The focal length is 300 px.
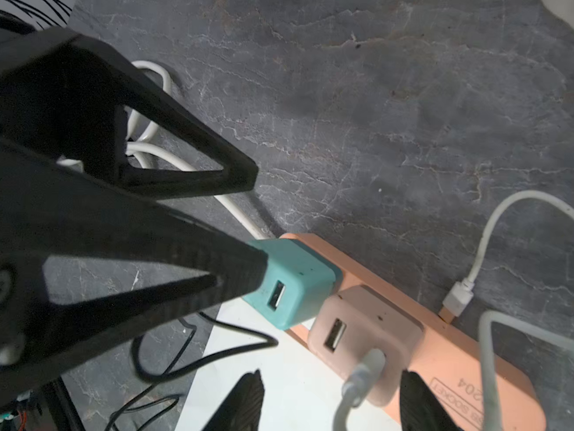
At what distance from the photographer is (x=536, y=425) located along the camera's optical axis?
110 mm

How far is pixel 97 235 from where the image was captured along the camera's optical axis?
0.07 meters

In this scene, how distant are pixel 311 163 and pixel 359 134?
0.134ft

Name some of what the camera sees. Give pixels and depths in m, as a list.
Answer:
- pink charger (364, 332): 0.112 m
- orange power strip (441, 348): 0.134 m

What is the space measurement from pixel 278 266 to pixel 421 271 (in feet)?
0.30

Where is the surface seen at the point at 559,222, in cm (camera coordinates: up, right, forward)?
(-0.4, 14.2, 13.3)

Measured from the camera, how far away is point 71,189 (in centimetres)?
7.2

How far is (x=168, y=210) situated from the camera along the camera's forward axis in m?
0.09

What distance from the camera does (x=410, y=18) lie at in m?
0.19

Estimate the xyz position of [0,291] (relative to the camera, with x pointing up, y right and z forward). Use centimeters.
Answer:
(-1.6, -6.3, 7.7)

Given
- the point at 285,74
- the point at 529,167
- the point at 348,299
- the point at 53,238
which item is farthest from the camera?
the point at 285,74

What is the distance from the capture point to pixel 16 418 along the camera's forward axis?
1.230ft

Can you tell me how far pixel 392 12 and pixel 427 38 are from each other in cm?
3.3

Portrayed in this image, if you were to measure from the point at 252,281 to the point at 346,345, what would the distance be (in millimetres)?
46

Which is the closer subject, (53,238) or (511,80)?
(53,238)

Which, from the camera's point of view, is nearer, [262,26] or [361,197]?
[361,197]

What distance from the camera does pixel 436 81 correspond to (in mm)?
174

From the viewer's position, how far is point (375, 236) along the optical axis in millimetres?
187
